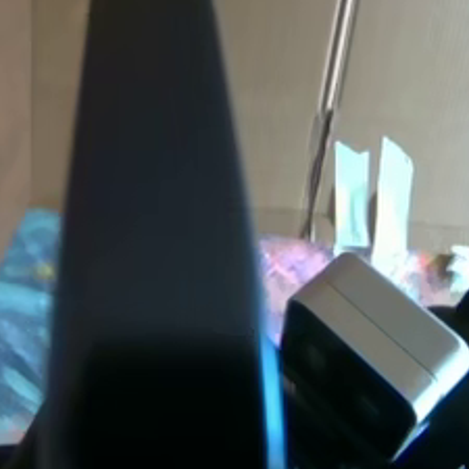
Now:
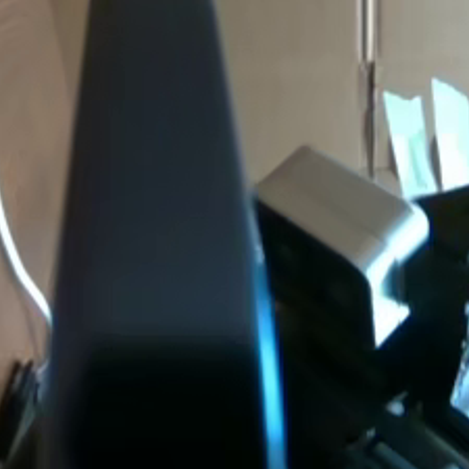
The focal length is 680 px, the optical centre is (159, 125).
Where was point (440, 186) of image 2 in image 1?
[372, 240]
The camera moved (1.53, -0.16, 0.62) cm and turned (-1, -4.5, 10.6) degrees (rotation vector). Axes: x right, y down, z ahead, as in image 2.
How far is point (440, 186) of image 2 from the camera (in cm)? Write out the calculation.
Same point in image 1: (372, 240)
Lens distortion: small
Without the rotation = (372, 240) rotated by (1, 4.5, -10.6) degrees = (449, 184)
Shift in x = 449 − 440 = 9 px, too small to triangulate
Estimated depth ≈ 101.8 cm
